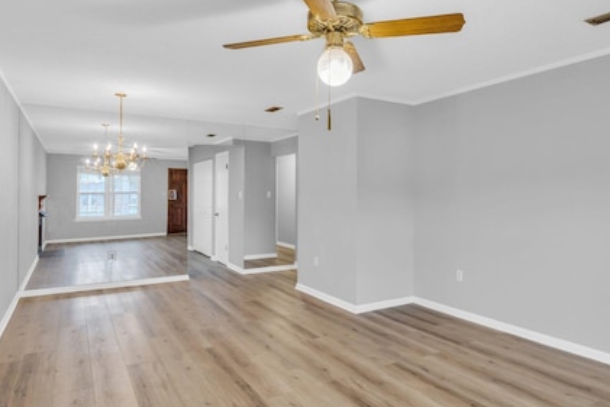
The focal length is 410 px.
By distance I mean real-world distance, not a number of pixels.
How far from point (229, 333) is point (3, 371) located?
1.69 m

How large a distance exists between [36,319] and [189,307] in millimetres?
1510

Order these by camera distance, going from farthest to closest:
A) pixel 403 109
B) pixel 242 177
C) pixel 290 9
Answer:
1. pixel 242 177
2. pixel 403 109
3. pixel 290 9

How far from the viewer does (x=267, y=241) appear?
7872 mm

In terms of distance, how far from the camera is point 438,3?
2338mm

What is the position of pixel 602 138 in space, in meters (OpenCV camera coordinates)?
(2.39, -0.52, 3.10)

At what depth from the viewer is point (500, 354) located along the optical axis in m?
3.33

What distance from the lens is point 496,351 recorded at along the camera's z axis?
3.40 m

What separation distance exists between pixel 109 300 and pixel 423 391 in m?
4.07

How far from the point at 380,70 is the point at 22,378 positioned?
369cm

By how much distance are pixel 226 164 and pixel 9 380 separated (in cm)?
460

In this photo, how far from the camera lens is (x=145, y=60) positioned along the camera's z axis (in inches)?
137

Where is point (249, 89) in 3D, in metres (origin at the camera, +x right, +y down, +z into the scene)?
(-0.56, -1.21, 4.34)

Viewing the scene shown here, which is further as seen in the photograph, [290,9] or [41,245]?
[41,245]

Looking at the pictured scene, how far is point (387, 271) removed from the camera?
473 centimetres

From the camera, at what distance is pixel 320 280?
517 centimetres

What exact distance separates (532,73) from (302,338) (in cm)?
322

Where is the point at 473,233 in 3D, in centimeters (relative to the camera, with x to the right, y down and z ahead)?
(177, 32, 417)

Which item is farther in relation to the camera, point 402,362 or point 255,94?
point 255,94

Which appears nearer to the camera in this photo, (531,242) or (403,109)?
(531,242)

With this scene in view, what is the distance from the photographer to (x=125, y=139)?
7.35 m

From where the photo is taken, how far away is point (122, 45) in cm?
317

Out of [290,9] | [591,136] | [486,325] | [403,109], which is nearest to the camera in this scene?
[290,9]
